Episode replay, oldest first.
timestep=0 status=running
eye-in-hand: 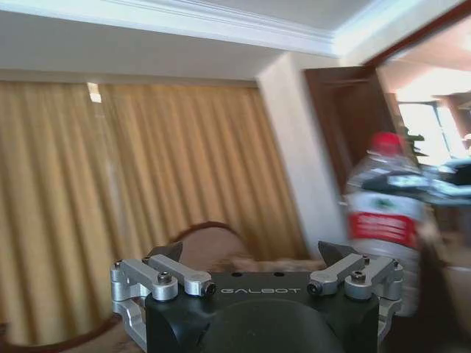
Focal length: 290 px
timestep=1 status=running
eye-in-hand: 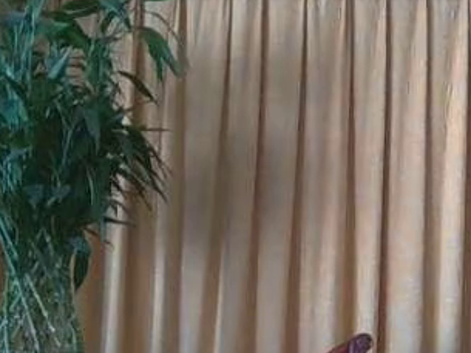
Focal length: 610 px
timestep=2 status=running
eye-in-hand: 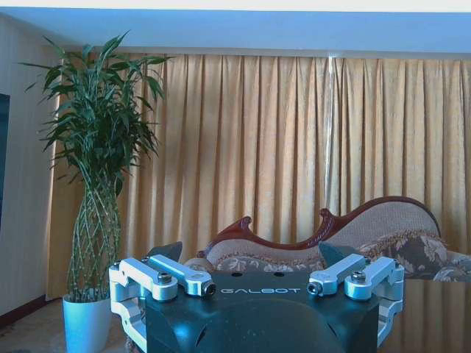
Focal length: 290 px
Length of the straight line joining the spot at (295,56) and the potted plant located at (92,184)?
About 2.1 m
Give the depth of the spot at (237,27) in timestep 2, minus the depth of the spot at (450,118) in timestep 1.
-0.4 m
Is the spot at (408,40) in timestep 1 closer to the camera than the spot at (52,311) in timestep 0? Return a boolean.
False
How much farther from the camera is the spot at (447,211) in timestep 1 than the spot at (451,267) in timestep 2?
0.8 m
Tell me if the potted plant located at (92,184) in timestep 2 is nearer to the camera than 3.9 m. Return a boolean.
True
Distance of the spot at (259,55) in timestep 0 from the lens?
About 2.4 m
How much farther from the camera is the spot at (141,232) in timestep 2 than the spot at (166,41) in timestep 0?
0.8 m
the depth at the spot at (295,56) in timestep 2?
About 2.7 m
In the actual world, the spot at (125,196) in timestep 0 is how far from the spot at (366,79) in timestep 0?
About 2.2 m
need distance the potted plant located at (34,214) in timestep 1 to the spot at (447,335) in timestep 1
About 1.6 m
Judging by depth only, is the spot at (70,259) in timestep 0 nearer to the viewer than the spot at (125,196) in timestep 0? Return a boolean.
True
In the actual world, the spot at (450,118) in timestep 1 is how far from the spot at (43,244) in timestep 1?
About 1.6 m
